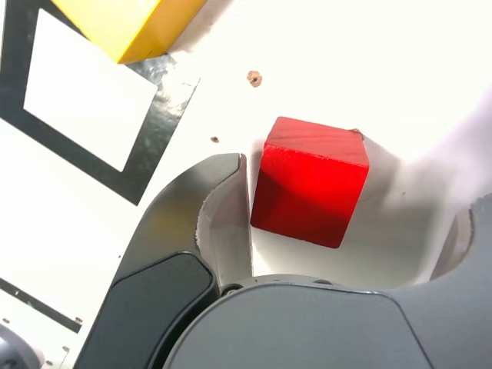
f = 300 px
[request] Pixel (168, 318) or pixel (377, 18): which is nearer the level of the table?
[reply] pixel (377, 18)
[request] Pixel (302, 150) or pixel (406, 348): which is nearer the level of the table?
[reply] pixel (302, 150)
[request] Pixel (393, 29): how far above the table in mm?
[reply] approx. 0 millimetres
